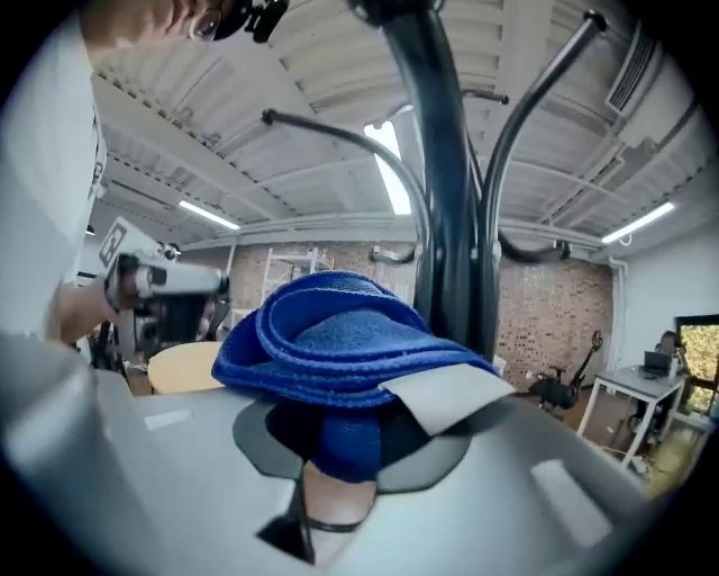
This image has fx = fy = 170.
Quick one: depth of point (315, 261)?

around 228 centimetres

How far into the scene is point (249, 188), counting from the camera?

around 214 centimetres

Could you estimate how far point (243, 241) is from the camera?

around 362 centimetres

Please determine whether point (370, 171) is closer to the camera than point (258, 293).

yes

